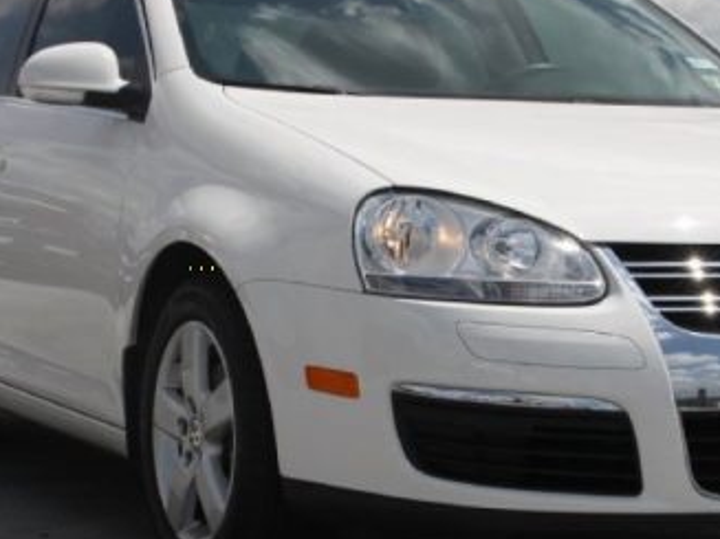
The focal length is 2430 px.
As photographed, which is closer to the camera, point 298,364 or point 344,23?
point 298,364

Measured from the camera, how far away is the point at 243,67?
591 centimetres

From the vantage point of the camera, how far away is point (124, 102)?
602 cm

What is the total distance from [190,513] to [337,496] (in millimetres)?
669

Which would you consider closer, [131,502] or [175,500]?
[175,500]

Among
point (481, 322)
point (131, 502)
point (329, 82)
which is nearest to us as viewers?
point (481, 322)

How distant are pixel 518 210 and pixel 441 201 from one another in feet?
0.54

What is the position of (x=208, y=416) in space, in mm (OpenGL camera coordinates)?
(-347, -337, -5548)

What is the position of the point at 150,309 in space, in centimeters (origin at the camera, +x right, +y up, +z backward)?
(-50, -10, -584)

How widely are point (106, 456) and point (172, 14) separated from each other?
8.03ft

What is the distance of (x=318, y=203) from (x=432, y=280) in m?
0.33

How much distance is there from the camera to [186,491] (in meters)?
5.67

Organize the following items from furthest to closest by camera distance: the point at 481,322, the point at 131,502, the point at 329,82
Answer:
the point at 131,502 → the point at 329,82 → the point at 481,322

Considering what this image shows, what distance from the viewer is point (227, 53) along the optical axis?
19.5ft

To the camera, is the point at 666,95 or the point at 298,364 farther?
the point at 666,95

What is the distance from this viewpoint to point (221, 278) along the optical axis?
5.48 m

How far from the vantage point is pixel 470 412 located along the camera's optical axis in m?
5.00

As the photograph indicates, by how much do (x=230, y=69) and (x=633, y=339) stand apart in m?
1.42

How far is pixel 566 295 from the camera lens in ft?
16.4

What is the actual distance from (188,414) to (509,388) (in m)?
0.99

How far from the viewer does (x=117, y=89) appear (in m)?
5.98

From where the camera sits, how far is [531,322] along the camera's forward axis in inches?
195

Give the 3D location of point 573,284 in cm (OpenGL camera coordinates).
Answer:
(44, -3, -498)
